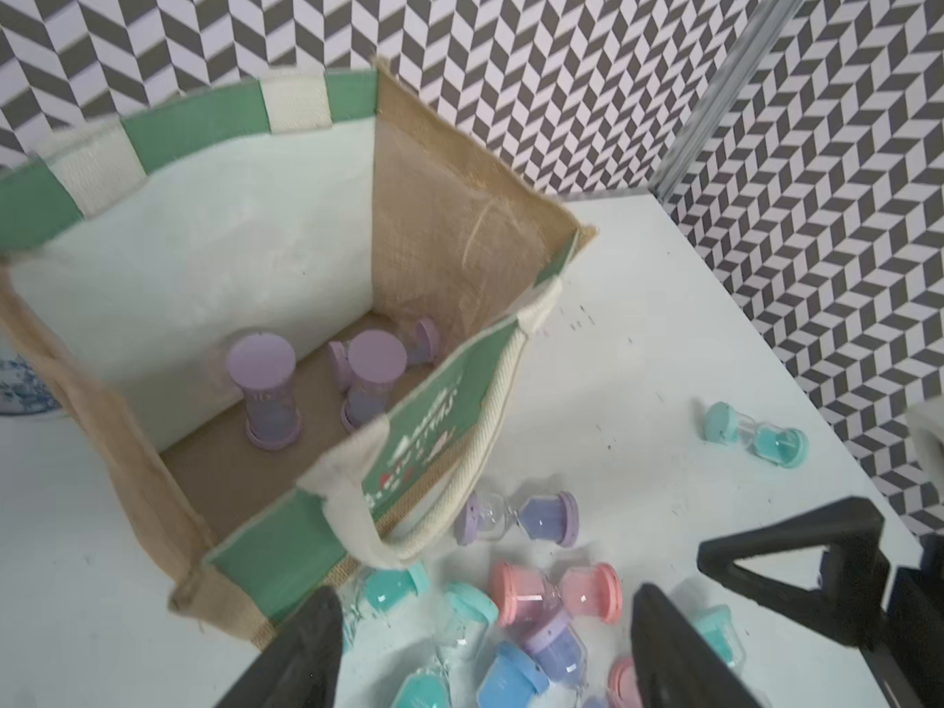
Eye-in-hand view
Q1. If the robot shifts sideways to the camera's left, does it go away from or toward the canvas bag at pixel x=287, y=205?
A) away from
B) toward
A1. B

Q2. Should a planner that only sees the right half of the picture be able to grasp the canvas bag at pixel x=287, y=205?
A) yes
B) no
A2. B

